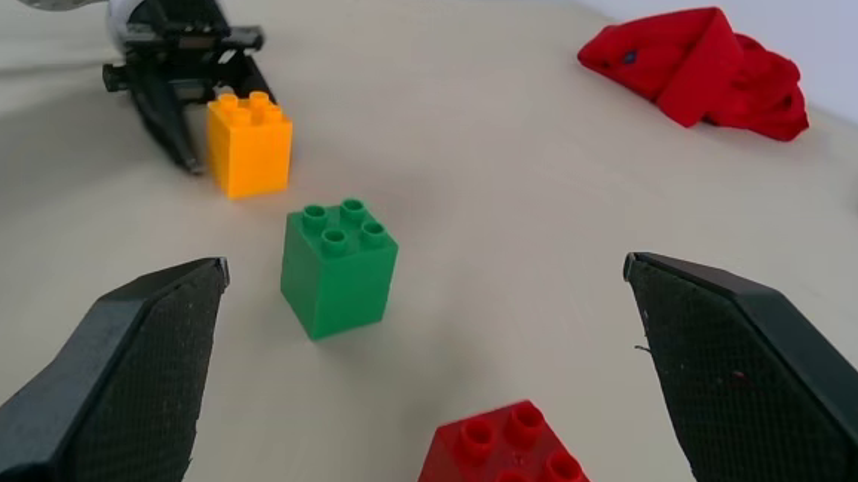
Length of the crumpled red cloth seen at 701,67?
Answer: Around 19.2cm
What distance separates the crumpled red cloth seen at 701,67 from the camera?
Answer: Around 51.0cm
